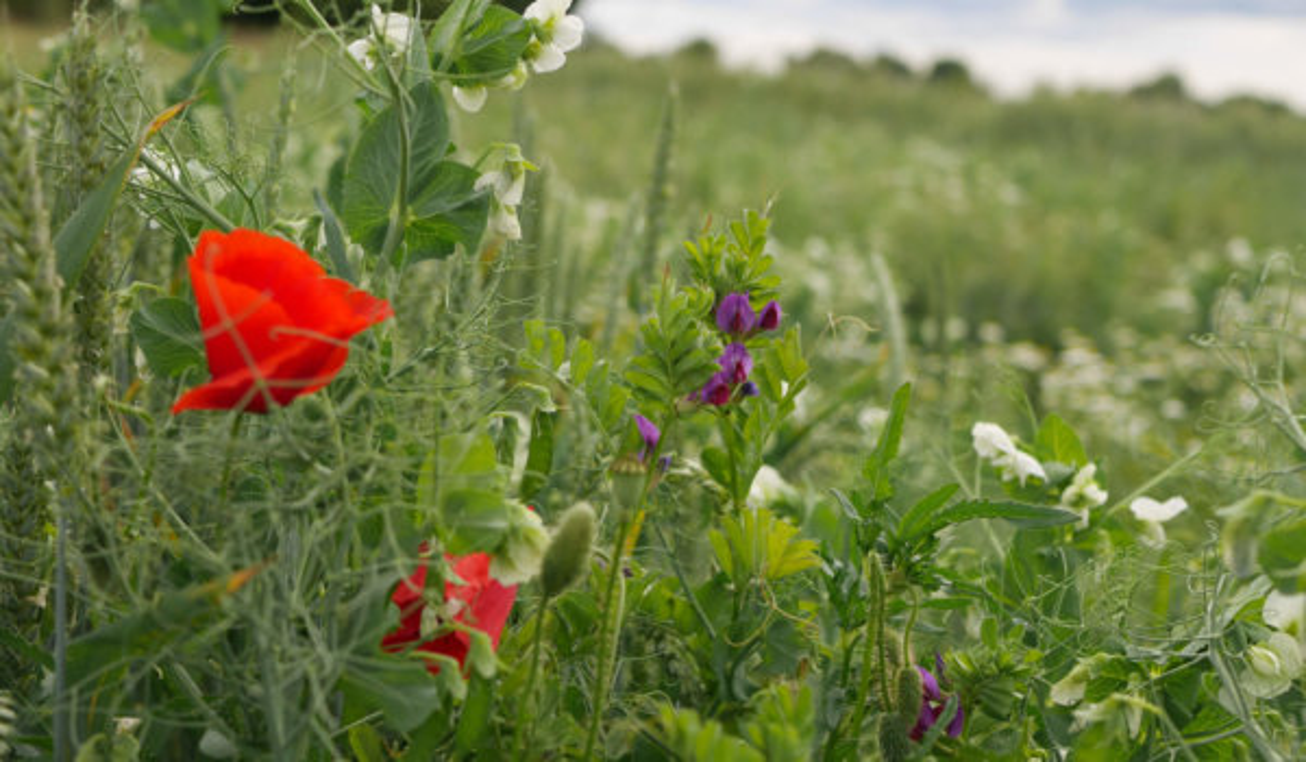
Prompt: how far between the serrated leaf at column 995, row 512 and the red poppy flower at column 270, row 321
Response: About 219 millimeters.

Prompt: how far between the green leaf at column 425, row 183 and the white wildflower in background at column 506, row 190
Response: About 24 millimeters.

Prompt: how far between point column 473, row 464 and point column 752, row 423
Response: About 112 millimeters.

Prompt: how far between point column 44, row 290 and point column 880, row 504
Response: About 242 millimeters.

